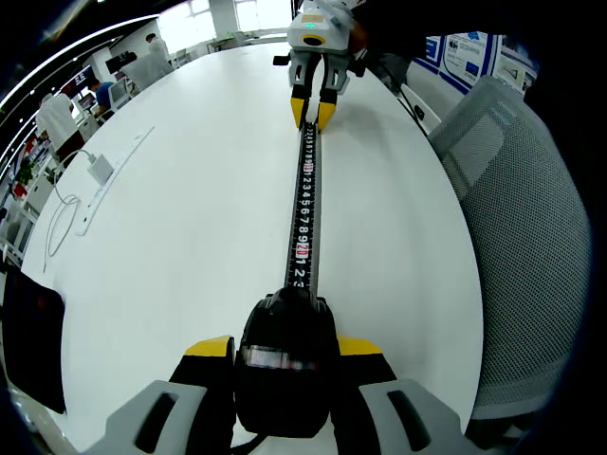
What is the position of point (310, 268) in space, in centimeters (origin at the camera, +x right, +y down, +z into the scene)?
(1.7, 2.4, 16.8)

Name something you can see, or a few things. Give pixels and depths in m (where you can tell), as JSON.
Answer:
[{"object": "grey mesh chair", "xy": [525, 237]}, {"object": "black tape measure case", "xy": [285, 360], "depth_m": 0.069}]

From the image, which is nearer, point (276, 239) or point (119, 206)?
point (276, 239)

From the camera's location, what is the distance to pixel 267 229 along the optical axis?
0.191m

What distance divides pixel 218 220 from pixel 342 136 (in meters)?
0.209

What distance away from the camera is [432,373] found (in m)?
0.117

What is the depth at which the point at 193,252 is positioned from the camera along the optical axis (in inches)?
7.25

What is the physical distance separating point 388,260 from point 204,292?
171 millimetres

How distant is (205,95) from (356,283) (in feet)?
1.826

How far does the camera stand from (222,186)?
222 mm

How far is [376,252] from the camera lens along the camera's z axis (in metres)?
0.176

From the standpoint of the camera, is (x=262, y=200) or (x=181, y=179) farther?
(x=181, y=179)

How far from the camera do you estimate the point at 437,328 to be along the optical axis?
0.137 meters

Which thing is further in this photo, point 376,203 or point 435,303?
point 376,203

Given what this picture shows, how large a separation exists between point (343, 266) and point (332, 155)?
0.147 m

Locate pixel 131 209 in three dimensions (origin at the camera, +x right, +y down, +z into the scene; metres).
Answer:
(-0.228, -0.044, 0.221)

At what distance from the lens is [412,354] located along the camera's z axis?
0.425ft

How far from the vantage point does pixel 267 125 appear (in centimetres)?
28.1
